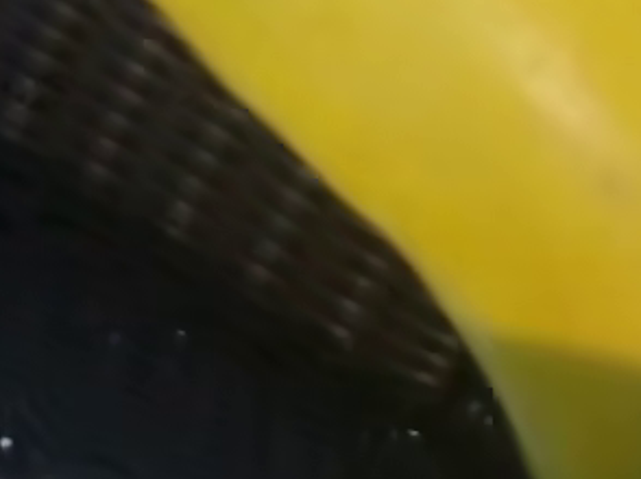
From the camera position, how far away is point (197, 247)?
0.26m

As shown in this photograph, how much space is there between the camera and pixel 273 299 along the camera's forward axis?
0.860 feet

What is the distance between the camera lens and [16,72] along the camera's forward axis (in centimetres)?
25.0

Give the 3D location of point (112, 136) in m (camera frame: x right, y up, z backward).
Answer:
(-0.048, 0.024, -0.254)

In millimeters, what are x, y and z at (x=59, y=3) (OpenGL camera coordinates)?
(-59, 54, -250)

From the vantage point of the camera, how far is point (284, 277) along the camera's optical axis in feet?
0.86

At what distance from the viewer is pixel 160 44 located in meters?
0.25

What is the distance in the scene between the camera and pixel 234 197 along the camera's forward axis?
0.850 feet

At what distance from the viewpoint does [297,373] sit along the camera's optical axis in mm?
259

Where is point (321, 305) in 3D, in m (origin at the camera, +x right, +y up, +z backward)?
(0.000, -0.016, -0.264)

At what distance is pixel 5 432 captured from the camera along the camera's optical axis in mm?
192

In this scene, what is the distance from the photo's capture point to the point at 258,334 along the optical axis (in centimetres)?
26.0
